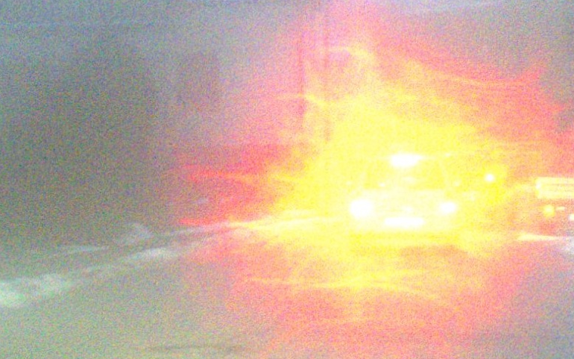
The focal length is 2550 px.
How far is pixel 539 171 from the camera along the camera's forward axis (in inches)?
1778

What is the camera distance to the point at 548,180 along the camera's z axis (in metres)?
45.1

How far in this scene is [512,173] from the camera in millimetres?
49994

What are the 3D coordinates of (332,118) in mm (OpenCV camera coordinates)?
(997, -1336, 56027)

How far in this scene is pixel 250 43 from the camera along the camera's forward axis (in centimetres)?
5594

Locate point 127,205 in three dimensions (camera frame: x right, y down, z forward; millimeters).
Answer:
(-2266, 371, 36149)

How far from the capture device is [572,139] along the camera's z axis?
45136mm

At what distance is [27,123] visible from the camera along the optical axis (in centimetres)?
3635

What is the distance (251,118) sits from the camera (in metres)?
56.0

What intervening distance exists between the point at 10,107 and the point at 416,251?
6.08 m

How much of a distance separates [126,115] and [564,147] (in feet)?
35.7

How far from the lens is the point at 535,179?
45066 millimetres

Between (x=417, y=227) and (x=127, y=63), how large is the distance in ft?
21.8

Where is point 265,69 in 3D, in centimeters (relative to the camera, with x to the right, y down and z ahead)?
(-46, -239, 5602)

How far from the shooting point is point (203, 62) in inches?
2205
